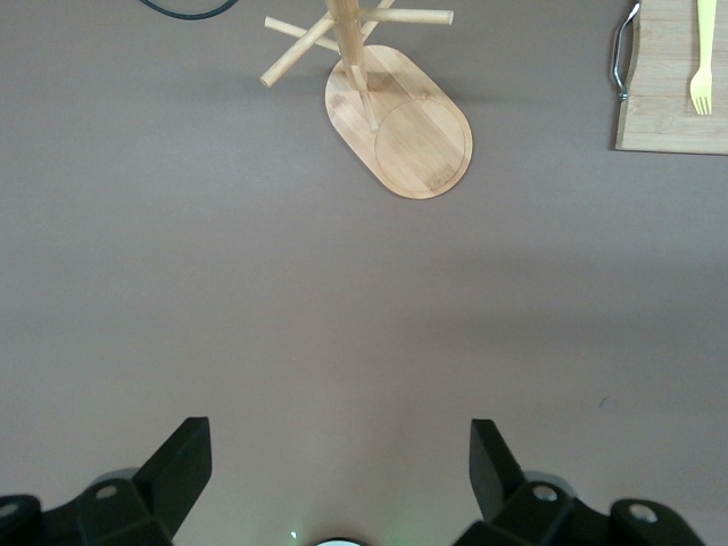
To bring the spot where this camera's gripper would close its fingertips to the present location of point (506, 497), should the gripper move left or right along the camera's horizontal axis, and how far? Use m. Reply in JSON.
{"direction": "right", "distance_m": 0.047}

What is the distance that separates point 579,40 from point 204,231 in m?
0.559

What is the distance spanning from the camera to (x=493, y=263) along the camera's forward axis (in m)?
0.615

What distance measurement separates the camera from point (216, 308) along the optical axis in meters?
0.637

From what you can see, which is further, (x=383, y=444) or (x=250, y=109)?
(x=383, y=444)

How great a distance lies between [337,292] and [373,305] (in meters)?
0.055

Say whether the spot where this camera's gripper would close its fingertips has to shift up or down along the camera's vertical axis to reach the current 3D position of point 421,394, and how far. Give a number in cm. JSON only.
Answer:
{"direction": "down", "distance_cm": 11.0}

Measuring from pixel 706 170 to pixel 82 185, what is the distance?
33.61 inches

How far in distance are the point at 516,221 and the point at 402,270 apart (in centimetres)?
17.1

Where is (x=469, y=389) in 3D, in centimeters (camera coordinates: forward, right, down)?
(64.8, 14.9, 16.5)

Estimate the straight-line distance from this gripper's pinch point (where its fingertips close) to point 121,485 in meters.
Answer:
0.077

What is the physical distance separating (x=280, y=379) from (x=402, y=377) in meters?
0.180

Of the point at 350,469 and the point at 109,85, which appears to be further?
the point at 350,469

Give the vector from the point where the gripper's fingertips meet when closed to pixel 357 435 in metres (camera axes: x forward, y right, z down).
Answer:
(0.501, -0.005, 0.176)

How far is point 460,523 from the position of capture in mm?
687

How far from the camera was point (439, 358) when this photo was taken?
0.641 meters

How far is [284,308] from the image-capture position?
2.081 ft

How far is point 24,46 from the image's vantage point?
22.88 inches

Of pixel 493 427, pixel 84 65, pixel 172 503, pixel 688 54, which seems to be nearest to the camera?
pixel 172 503

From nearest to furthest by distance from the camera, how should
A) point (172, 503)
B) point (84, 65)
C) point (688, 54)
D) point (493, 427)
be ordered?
point (172, 503) → point (493, 427) → point (688, 54) → point (84, 65)

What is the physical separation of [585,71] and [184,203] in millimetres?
564

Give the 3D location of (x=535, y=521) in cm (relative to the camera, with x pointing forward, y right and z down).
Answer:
(9.5, 3.6, 5.3)

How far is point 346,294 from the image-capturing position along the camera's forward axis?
0.628 metres

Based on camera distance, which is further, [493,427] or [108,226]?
[108,226]

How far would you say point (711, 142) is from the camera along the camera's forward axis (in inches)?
22.22

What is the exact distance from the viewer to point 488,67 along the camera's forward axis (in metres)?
0.571

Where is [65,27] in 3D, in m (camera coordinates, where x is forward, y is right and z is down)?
(0.576, -0.398, -0.329)
